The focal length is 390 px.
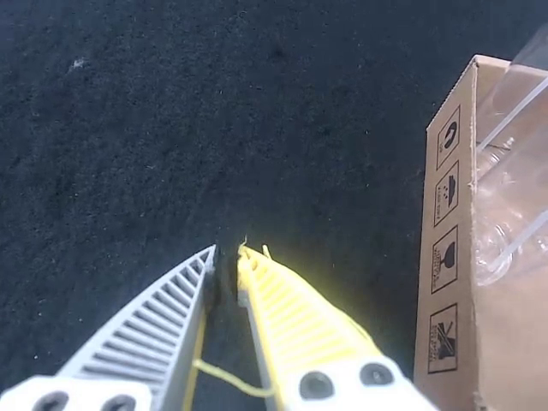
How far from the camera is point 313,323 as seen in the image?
3.68 inches

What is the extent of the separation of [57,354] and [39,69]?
161 millimetres

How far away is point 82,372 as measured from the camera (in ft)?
0.256

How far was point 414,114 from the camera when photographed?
225 mm

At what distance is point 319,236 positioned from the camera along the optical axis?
7.39 inches

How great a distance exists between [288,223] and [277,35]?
5.13 inches

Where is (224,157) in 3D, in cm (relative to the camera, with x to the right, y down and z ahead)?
(-2.1, -2.3, 20.4)

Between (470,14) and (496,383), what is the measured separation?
23.4 cm

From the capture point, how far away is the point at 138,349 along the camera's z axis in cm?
8.6

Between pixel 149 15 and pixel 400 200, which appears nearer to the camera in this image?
pixel 400 200

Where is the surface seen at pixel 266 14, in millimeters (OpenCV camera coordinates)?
(2, -123, 258)

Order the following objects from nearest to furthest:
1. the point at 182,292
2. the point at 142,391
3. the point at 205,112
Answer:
1. the point at 142,391
2. the point at 182,292
3. the point at 205,112

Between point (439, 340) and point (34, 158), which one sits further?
point (34, 158)

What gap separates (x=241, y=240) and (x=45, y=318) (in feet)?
0.292

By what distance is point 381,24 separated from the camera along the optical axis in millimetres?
259

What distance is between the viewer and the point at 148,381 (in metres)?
0.078

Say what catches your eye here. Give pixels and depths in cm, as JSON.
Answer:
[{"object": "black table", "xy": [129, 129], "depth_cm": 20.8}]

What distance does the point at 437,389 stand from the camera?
0.137m
